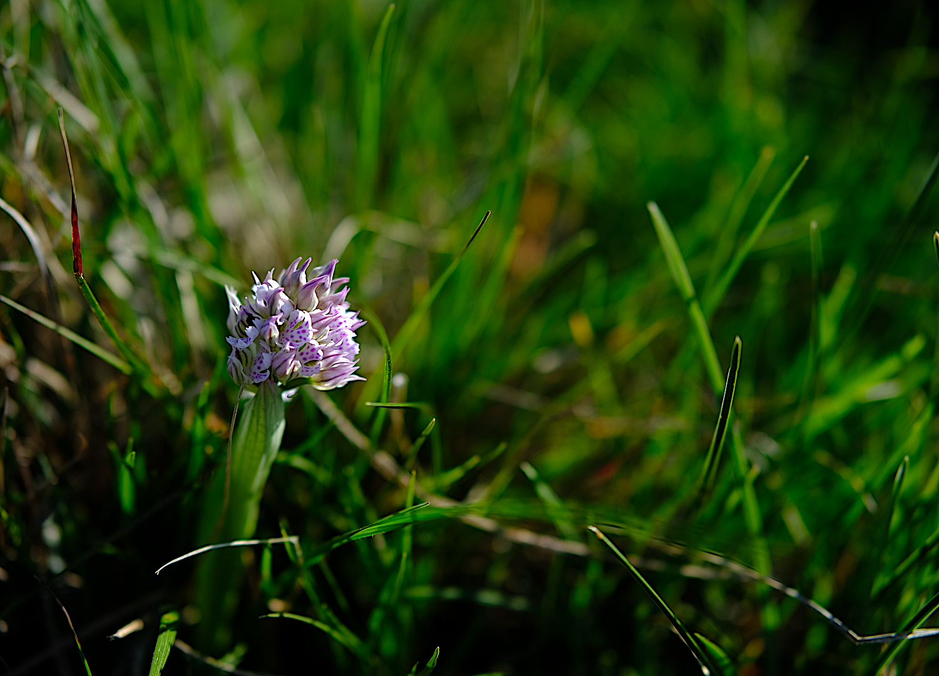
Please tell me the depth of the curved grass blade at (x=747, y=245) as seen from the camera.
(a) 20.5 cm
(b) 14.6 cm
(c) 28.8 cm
a
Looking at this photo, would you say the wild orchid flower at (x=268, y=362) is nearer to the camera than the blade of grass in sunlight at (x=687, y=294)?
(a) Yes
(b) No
a
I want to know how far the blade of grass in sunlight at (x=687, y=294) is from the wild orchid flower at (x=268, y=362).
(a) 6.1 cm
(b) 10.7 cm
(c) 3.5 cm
b
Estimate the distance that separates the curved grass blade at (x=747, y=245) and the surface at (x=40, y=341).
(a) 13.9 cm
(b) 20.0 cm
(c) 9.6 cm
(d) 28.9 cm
b
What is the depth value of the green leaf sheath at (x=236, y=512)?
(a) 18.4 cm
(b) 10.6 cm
a
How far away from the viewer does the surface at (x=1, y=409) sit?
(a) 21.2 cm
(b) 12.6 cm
a
